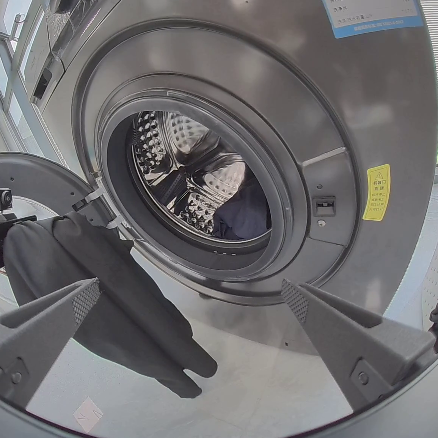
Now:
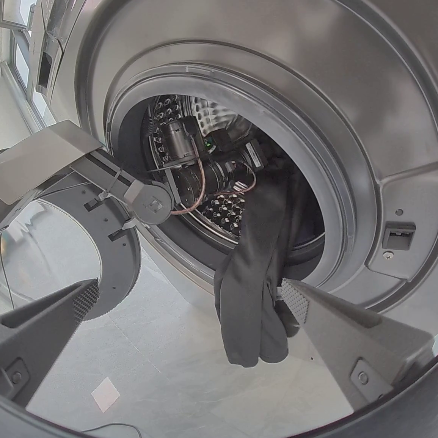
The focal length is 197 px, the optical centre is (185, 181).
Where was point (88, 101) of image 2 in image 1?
[82, 112]
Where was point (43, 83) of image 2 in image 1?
[38, 95]
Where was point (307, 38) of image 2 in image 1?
[243, 75]
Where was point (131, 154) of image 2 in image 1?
[116, 159]
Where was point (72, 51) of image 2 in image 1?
[74, 71]
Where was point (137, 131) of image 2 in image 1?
[123, 140]
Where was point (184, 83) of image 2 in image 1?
[165, 103]
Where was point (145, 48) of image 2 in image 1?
[137, 76]
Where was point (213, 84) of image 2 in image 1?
[185, 104]
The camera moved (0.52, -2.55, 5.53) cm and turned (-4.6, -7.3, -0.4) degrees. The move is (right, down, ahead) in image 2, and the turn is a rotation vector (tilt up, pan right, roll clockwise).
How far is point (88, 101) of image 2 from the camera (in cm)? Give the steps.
Same point in image 1: (82, 112)
Lens distortion: too large to triangulate
Estimated depth ≈ 24.2 cm
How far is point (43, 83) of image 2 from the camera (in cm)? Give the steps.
Same point in image 1: (38, 95)
Lens distortion: too large to triangulate
Estimated depth ≈ 29.5 cm
